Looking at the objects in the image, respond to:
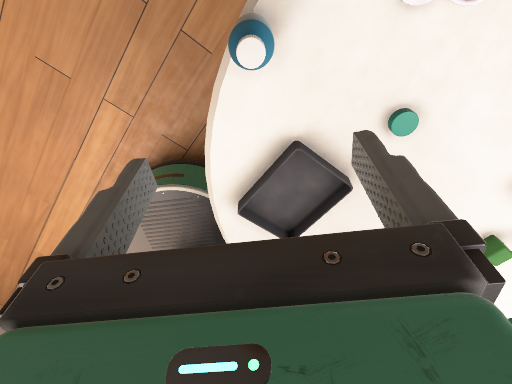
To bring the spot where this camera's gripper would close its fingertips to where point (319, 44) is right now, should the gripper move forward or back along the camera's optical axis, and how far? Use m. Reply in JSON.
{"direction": "forward", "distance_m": 0.269}

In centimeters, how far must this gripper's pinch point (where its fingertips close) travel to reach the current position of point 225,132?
36.3

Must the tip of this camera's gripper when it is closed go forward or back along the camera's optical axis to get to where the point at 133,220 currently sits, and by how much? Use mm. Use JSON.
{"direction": "back", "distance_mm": 23}

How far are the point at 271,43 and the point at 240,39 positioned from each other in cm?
4.1

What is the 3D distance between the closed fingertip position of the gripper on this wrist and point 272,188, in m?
0.412

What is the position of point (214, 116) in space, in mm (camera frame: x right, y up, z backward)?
(-70, 127, -497)

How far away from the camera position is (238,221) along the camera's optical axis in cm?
63.2

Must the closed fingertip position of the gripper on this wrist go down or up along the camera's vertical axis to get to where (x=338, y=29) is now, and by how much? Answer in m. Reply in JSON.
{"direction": "up", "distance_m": 0.214}

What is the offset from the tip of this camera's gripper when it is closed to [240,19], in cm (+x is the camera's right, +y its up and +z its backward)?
(-1.6, 19.8, -20.6)

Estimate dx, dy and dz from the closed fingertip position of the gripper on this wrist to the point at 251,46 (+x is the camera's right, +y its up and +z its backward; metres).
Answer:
(-0.001, 0.137, -0.151)

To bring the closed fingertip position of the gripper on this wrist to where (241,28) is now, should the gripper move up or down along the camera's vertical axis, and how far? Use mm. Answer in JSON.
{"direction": "up", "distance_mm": 168}

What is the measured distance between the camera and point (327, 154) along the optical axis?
53.8cm

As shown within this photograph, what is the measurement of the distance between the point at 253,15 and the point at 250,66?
0.099 m

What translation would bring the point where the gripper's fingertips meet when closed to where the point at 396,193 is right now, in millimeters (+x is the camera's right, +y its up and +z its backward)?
(55, -18, 55)

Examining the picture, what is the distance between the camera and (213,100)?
0.489 m

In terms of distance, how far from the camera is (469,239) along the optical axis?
0.084m

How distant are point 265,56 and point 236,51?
1.81 inches

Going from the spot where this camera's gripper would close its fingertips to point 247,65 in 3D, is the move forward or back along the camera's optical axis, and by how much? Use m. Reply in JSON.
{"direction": "forward", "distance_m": 0.162}

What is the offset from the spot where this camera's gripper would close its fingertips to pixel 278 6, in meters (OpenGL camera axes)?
(0.034, 0.237, -0.242)

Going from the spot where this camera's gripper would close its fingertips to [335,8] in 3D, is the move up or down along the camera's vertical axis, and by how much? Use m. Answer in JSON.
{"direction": "up", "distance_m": 0.235}
